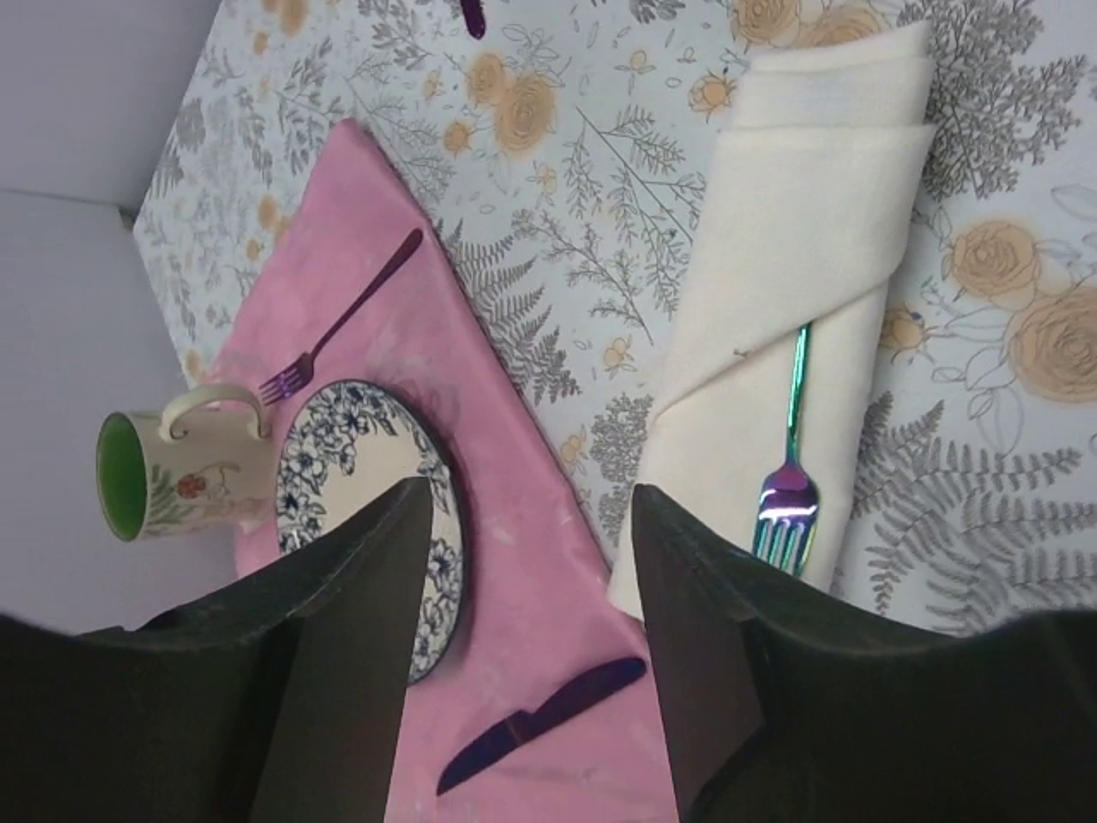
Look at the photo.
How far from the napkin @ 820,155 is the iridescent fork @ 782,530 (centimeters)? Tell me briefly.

Roughly 15 cm in a straight line.

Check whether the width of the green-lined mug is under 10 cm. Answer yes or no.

No.

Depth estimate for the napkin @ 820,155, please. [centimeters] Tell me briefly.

Looks like 25 cm.

